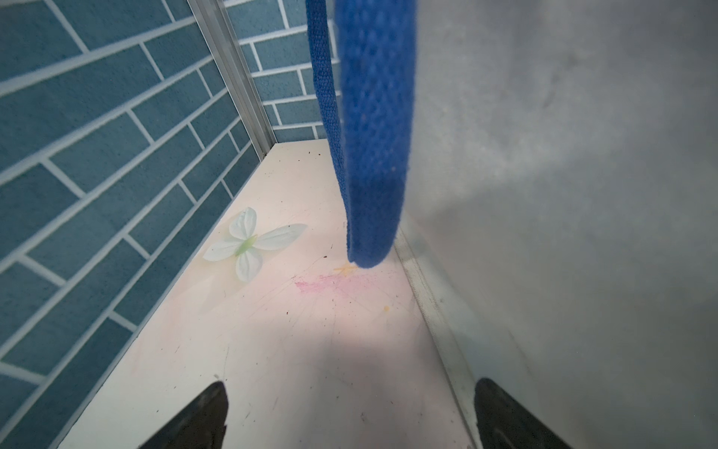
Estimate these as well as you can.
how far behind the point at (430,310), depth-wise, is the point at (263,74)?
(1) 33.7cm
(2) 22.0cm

2

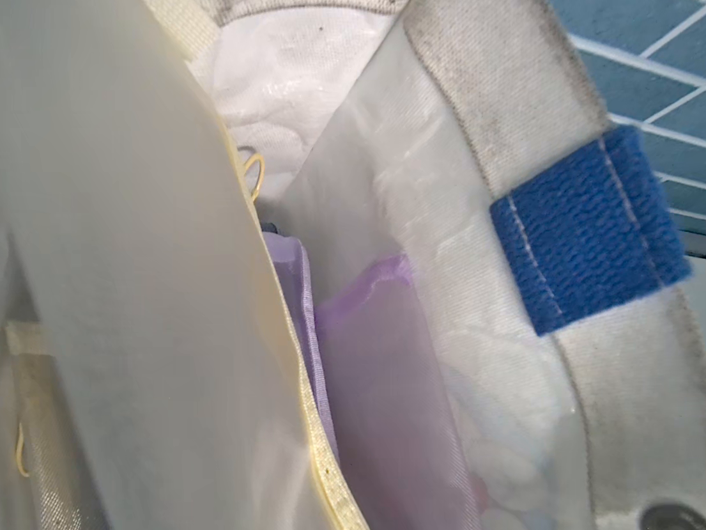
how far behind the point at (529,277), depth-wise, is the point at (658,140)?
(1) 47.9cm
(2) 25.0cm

2

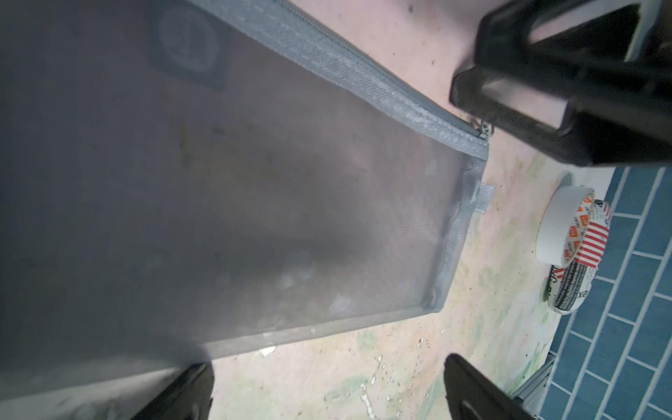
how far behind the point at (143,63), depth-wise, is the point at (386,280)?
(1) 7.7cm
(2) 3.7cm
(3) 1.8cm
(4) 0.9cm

1

